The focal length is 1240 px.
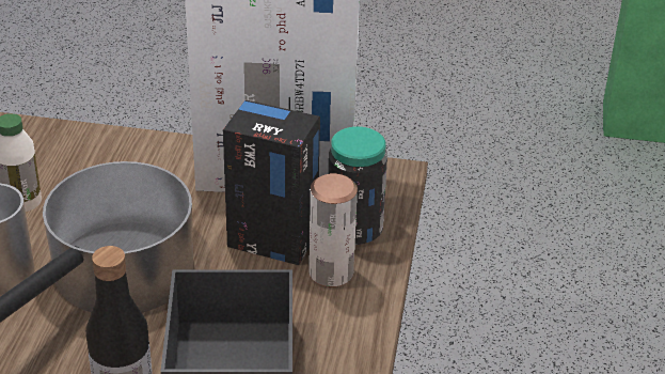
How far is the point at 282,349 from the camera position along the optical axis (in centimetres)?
137.6

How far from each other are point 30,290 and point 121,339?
0.164 meters

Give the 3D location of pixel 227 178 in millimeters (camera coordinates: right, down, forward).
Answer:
(-122, -9, 1448)

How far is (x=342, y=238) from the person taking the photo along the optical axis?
4.640 ft

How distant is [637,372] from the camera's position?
2451 mm

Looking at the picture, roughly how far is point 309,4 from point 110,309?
1.480 ft

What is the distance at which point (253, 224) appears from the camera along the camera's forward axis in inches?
58.17

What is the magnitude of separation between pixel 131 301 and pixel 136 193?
34.8 centimetres

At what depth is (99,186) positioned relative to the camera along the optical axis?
4.916ft

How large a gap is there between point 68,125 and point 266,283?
1.587 ft

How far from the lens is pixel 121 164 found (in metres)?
1.488

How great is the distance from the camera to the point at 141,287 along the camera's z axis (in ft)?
4.584

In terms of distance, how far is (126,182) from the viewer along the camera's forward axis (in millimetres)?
1504

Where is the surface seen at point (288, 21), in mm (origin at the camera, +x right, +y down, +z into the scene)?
(-51, -192, 1439)

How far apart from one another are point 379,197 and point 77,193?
1.188ft

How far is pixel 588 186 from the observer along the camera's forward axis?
2.919m

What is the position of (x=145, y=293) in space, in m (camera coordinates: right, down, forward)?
(-0.212, 0.120, 1.405)
